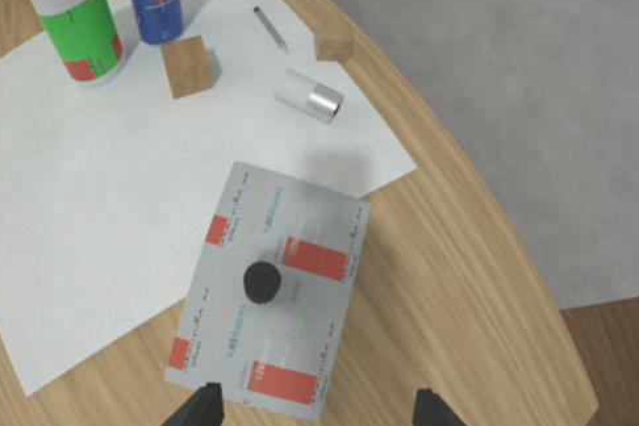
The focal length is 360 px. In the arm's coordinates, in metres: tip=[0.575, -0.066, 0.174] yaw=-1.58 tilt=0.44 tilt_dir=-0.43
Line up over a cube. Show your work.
Cube: at (187, 66)
Where the gripper would land: (281, 368)
Offset right in the picture ≈ -0.106 m
Offset up in the picture ≈ 0.254 m
Picture right, in the arm's axes = (cos(yaw), sin(yaw)) = (cos(-1.58), sin(-1.58)) = (-0.009, -1.000)
Picture up, in the arm's axes = (-sin(yaw), cos(yaw)) = (1.000, -0.009)
Move = offset right × picture right + offset up × picture up = -0.106 × (-0.009, -1.000) + 0.254 × (1.000, -0.009) = (0.255, 0.104) m
New position = tip + move = (0.575, -0.066) + (0.255, 0.104) = (0.830, 0.038) m
Length of the move = √(0.255² + 0.104²) = 0.275 m
Lined up before the move (within 0.02 m)? 0.275 ≥ 0.02, so no
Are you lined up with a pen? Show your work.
Pen: at (271, 29)
Where the gripper would land: (281, 368)
Offset right in the picture ≈ -0.036 m
Offset up in the picture ≈ 0.354 m
Picture right, in the arm's axes = (cos(yaw), sin(yaw)) = (cos(-1.58), sin(-1.58)) = (-0.009, -1.000)
Picture up, in the arm's axes = (-sin(yaw), cos(yaw)) = (1.000, -0.009)
Move = offset right × picture right + offset up × picture up = -0.036 × (-0.009, -1.000) + 0.354 × (1.000, -0.009) = (0.354, 0.033) m
New position = tip + move = (0.575, -0.066) + (0.354, 0.033) = (0.929, -0.033) m
Length of the move = √(0.354² + 0.033²) = 0.356 m
Lined up (within 0.02 m)? 0.356 ≥ 0.02, so no
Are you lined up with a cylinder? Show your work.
Cylinder: at (262, 282)
Where the gripper would land: (281, 368)
Offset right in the picture ≈ -0.019 m
Offset up in the picture ≈ 0.060 m
Picture right, in the arm's axes = (cos(yaw), sin(yaw)) = (cos(-1.58), sin(-1.58)) = (-0.009, -1.000)
Picture up, in the arm's axes = (-sin(yaw), cos(yaw)) = (1.000, -0.009)
Move = offset right × picture right + offset up × picture up = -0.019 × (-0.009, -1.000) + 0.060 × (1.000, -0.009) = (0.060, 0.018) m
New position = tip + move = (0.575, -0.066) + (0.060, 0.018) = (0.635, -0.048) m
Length of the move = √(0.060² + 0.018²) = 0.063 m
Lined up (within 0.02 m)? 0.063 ≥ 0.02, so no
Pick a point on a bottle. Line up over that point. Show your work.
Bottle: at (76, 16)
Where the gripper would land: (281, 368)
Offset right in the picture ≈ -0.208 m
Offset up in the picture ≈ 0.267 m
Picture right, in the arm's axes = (cos(yaw), sin(yaw)) = (cos(-1.58), sin(-1.58)) = (-0.009, -1.000)
Picture up, in the arm's axes = (-sin(yaw), cos(yaw)) = (1.000, -0.009)
Move = offset right × picture right + offset up × picture up = -0.208 × (-0.009, -1.000) + 0.267 × (1.000, -0.009) = (0.269, 0.206) m
New position = tip + move = (0.575, -0.066) + (0.269, 0.206) = (0.844, 0.140) m
Length of the move = √(0.269² + 0.206²) = 0.339 m
Lined up before the move (within 0.02 m)? 0.339 ≥ 0.02, so no
